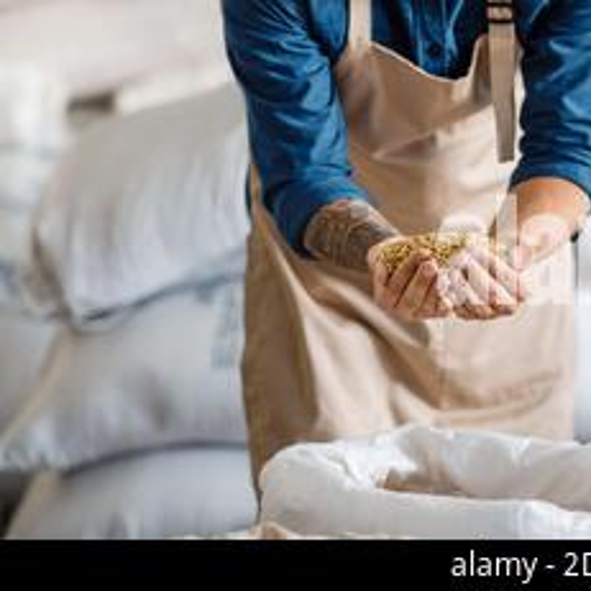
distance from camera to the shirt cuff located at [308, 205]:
4.63 m
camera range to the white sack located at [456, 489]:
4.67 m
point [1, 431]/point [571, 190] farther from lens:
Point [1, 431]
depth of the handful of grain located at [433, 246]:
4.48 m
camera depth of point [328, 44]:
4.65 m
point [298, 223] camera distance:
4.67 m
